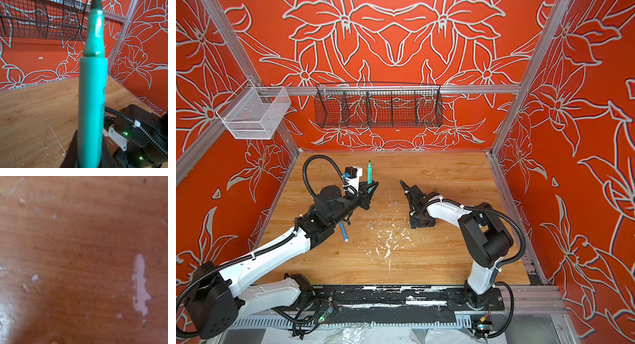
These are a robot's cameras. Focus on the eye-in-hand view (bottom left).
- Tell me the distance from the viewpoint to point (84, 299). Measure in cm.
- I'd estimate 9 cm.
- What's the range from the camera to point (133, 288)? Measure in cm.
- It's roughly 9 cm from the lens.
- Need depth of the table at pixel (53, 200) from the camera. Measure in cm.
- It's 8 cm away.
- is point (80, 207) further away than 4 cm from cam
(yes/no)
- yes
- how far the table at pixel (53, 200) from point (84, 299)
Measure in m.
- Straight line: 0.04 m.
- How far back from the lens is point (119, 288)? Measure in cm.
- About 9 cm.
